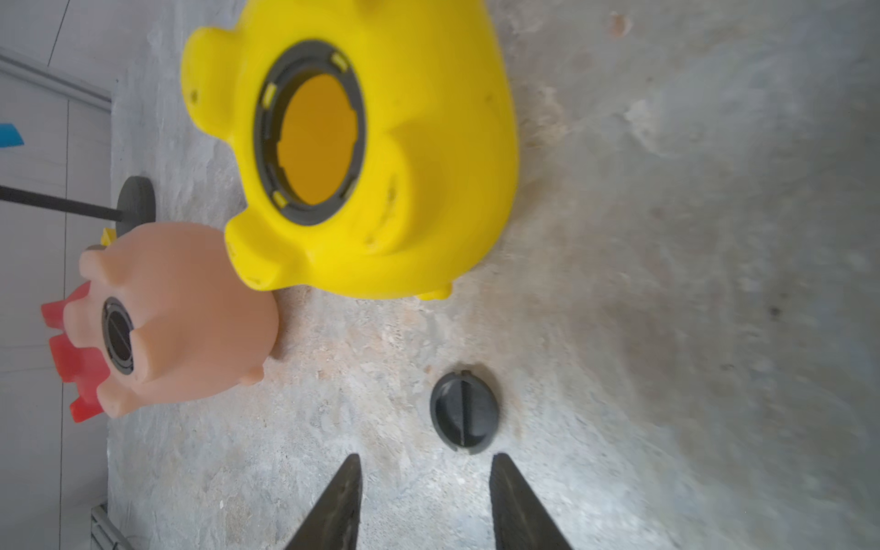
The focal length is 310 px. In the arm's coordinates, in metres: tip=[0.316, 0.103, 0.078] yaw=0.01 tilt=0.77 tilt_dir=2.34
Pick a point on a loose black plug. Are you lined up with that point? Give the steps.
Loose black plug: pixel (464, 412)
Where the gripper would land if lowered vertically: (502, 413)
Error right in the image ~ -0.018 m
Error up in the image ~ -0.002 m
Image right, in the arm's axes = (cos(yaw), sin(yaw)) = (cos(0.01), sin(0.01)) = (1.000, 0.010)
Image up, in the arm's axes = (-sin(yaw), cos(yaw)) = (-0.010, 1.000)
Move = error right * image right + error up * image up = -0.018 * (1.000, 0.010) + (-0.002) * (-0.010, 1.000) = (-0.018, -0.002) m
Target = tip + move = (0.316, 0.103) + (-0.018, -0.002) = (0.298, 0.101) m
Distance to move = sqrt((-0.018)**2 + (-0.002)**2) = 0.018 m
Lined up (within 0.02 m)? 0.018 < 0.02, so yes
